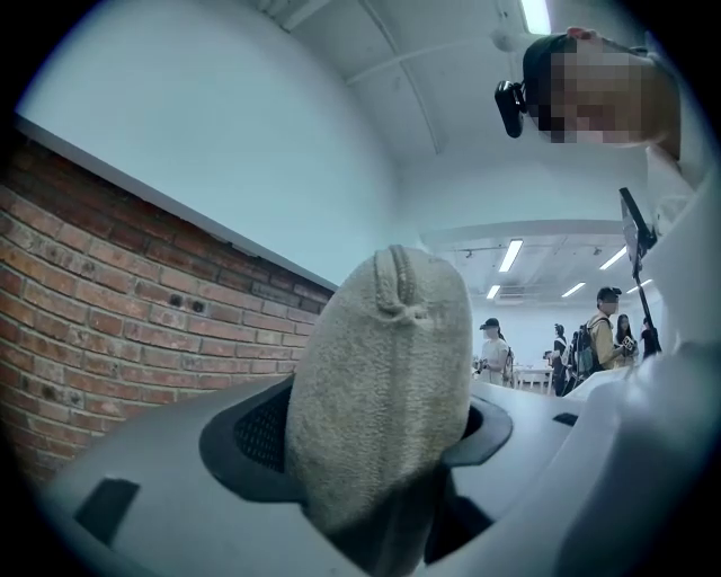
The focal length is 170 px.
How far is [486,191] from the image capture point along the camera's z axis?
1.17 m

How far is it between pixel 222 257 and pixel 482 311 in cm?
539.2

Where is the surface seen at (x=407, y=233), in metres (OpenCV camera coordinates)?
(0.410, -0.509, 1.392)

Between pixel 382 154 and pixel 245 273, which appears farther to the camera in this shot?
pixel 382 154

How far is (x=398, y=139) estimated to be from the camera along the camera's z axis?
4.794ft

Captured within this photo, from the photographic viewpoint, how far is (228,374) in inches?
18.69

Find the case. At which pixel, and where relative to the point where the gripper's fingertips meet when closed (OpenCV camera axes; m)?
(383, 383), offset (0.001, -0.019, -0.050)

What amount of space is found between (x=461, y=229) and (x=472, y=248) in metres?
2.02

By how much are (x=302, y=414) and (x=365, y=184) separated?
1.31m

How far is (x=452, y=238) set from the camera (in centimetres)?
142.9

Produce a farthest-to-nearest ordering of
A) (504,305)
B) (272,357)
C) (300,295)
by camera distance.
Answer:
(504,305) > (300,295) > (272,357)

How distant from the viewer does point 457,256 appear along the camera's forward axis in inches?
123.47

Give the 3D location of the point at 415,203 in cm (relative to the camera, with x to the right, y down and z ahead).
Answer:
(54.1, -87.5, 150.7)

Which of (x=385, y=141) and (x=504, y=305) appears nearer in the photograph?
(x=385, y=141)

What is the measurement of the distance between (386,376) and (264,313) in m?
0.68

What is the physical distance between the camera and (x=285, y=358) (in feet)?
2.25

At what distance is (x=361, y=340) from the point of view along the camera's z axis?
0.07 meters

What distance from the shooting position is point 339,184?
2.738 ft
